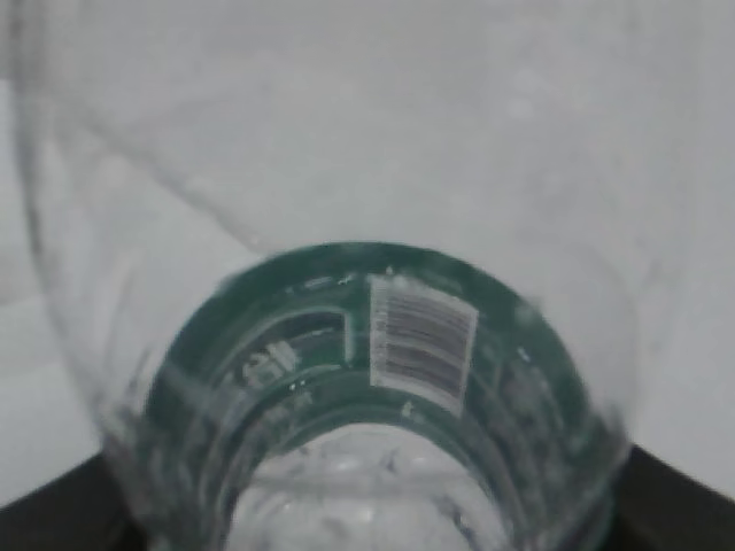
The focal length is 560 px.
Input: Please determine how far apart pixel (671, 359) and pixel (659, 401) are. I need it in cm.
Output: roughly 3.0 centimeters
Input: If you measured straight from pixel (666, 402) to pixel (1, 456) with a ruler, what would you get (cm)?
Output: roughly 39.5 centimeters
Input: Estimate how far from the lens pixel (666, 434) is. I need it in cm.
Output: roughly 37.3 centimeters
